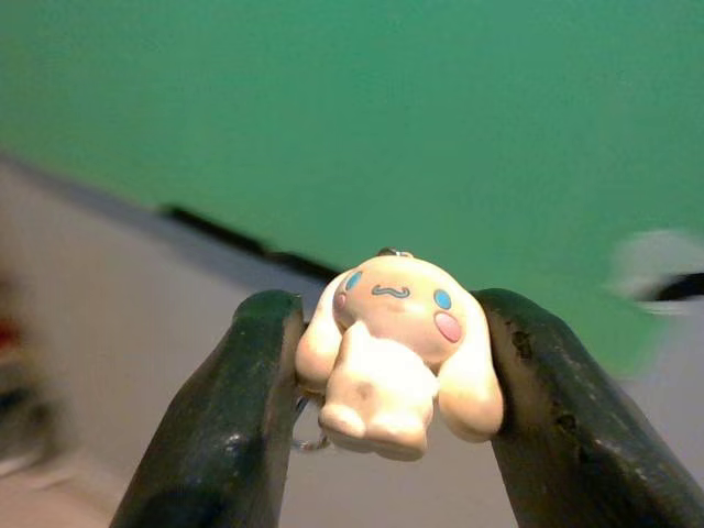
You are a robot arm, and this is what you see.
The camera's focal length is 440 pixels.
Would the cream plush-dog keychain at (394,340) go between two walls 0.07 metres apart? yes
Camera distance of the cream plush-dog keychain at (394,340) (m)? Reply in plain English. I'd say 0.078 metres.
